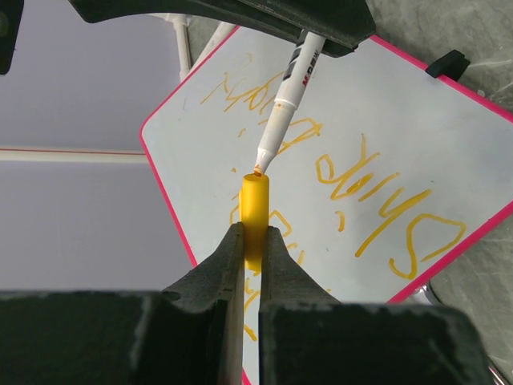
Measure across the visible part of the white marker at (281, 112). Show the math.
Actual size ≈ 6.0 cm
Edge pixels: (257, 174), (314, 34)
Size in the image = √((314 - 257)² + (174 - 34)²) = 151 px
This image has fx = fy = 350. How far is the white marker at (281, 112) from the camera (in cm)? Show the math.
Distance from the camera = focal length · actual size / size in the image = 350 · 6.0 / 151 = 13.9 cm
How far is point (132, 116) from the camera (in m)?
0.729
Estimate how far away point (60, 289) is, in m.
0.570
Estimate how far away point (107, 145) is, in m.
0.683
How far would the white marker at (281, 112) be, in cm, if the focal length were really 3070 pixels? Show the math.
Distance from the camera = focal length · actual size / size in the image = 3070 · 6.0 / 151 = 122.0 cm
